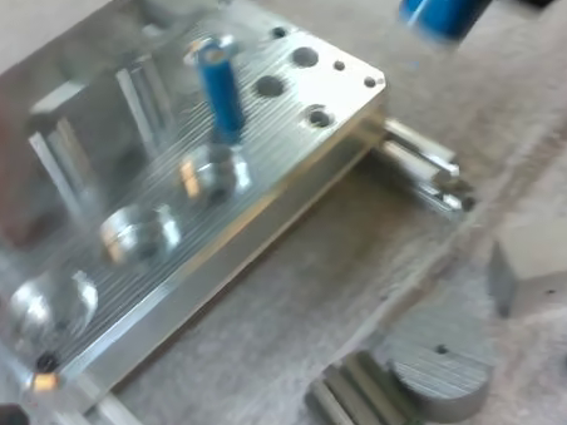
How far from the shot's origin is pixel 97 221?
0.371 metres

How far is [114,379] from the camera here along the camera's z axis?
351mm

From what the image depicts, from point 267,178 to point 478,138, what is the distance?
147 mm

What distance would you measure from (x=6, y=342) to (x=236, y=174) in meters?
0.129

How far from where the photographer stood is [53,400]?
0.333 meters

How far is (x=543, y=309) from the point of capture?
0.378 metres

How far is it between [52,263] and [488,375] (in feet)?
0.670

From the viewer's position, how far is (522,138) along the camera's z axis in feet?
1.468

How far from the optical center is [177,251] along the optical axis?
358mm

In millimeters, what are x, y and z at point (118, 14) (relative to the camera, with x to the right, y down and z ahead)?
(-98, -118, 461)

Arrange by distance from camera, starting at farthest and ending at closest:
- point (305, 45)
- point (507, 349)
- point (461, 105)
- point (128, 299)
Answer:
point (461, 105) → point (305, 45) → point (507, 349) → point (128, 299)

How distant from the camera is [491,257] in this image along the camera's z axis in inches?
15.05

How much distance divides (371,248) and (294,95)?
0.303 feet

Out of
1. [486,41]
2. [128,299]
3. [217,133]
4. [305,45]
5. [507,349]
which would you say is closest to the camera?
[128,299]

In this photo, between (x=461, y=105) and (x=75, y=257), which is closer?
(x=75, y=257)

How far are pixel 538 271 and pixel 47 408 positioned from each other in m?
0.230

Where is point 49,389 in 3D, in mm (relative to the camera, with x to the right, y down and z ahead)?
(-97, 73, 323)

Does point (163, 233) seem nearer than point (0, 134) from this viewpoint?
Yes

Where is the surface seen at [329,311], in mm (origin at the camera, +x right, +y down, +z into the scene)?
(24, 51, 391)

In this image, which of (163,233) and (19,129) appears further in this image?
(19,129)

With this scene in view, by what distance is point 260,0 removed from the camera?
21.43 inches

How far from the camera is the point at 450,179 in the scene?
1.357ft

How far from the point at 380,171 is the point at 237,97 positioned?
102mm
